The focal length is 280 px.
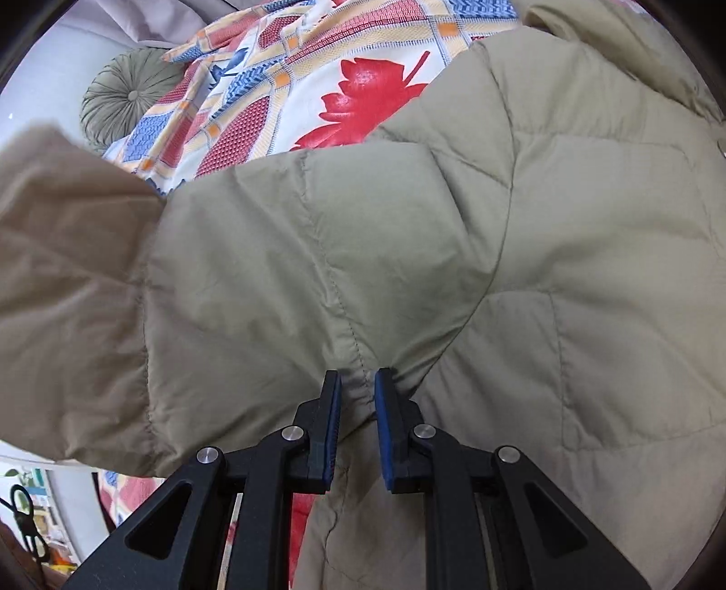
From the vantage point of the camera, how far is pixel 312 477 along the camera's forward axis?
6.6 centimetres

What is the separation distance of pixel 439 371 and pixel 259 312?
0.089 metres

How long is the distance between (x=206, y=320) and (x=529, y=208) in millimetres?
169

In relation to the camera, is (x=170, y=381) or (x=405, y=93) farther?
(x=405, y=93)

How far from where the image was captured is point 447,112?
119 millimetres

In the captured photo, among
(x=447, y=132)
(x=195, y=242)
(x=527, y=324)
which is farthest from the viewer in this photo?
(x=195, y=242)

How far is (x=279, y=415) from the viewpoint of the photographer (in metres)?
0.129

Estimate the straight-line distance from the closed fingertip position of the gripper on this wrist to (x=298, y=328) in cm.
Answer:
4.0

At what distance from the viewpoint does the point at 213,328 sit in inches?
5.40

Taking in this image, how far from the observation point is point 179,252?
0.147 m

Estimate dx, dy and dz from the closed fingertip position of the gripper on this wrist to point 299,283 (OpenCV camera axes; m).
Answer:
(-0.028, -0.049, 0.003)

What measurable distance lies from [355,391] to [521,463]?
3.00 inches

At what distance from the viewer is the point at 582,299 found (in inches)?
3.22

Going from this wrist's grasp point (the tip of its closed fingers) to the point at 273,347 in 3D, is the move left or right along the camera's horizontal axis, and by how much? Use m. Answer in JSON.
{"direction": "left", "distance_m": 0.042}

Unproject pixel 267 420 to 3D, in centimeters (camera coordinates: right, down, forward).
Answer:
(-4.4, 5.5, 12.7)

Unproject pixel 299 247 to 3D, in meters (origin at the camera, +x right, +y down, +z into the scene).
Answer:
(-0.028, -0.032, 0.135)

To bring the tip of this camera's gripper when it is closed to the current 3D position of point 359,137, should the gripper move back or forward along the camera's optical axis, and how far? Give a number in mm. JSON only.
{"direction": "forward", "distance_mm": 56}

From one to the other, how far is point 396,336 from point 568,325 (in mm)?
72

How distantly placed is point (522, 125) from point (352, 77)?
7.24 inches

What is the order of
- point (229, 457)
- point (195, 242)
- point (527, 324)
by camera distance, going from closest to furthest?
point (229, 457) < point (527, 324) < point (195, 242)

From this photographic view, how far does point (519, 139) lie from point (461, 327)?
0.332ft

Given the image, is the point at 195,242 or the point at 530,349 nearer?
the point at 530,349

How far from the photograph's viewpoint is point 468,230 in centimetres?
11.0

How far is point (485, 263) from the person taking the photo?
0.105 metres

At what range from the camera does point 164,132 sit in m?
0.332

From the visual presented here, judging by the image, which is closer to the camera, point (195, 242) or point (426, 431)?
point (426, 431)

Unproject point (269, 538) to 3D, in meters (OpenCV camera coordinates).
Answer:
(-0.018, 0.047, 0.042)
